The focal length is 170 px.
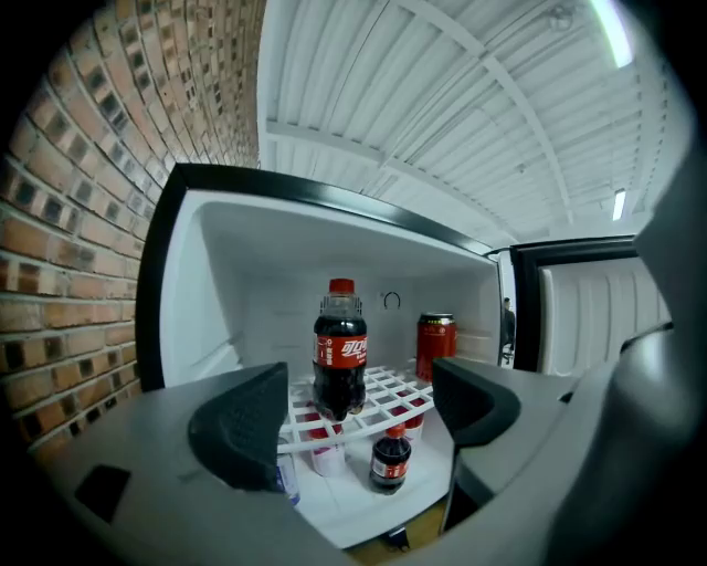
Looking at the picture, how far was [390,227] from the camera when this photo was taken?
0.434ft

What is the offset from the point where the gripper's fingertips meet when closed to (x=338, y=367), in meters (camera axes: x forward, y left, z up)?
(0.045, 0.024, -0.032)

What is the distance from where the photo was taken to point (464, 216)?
8.485ft

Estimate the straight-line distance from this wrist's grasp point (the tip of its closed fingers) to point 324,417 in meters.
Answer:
0.111

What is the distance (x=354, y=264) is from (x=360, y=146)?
76.11 inches

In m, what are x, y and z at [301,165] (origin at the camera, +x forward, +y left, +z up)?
(1.784, 0.673, 1.459)

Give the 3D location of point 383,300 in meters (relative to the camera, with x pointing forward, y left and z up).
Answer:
(0.364, -0.064, -0.041)

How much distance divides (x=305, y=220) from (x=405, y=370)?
307 mm

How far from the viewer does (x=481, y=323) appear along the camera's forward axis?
0.774 ft

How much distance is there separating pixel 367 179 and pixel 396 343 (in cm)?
222.4

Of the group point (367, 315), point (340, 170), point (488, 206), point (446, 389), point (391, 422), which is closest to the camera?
point (446, 389)

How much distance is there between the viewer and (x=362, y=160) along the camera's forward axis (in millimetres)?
1595

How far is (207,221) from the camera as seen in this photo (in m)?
0.088

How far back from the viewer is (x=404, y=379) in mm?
256

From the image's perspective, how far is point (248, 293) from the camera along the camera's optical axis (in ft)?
0.809

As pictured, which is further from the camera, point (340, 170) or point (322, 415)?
point (340, 170)

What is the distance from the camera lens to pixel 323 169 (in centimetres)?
188.7

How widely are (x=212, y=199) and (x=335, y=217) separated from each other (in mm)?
82

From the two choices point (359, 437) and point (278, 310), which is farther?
point (278, 310)

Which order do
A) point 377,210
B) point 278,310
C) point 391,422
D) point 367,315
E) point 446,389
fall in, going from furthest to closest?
point 367,315 > point 278,310 > point 391,422 > point 377,210 > point 446,389

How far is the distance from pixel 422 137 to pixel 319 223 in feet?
6.582

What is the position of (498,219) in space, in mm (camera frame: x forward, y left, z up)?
(2634, -2900, 1262)

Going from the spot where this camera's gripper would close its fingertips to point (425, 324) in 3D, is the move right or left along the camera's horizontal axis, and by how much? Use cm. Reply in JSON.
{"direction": "right", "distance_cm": 10.4}

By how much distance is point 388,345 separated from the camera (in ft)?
1.162

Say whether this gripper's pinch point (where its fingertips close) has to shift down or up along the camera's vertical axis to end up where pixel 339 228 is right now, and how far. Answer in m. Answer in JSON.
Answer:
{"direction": "up", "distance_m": 0.094}

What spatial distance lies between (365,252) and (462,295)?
21.4 centimetres

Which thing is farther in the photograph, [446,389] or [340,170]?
[340,170]
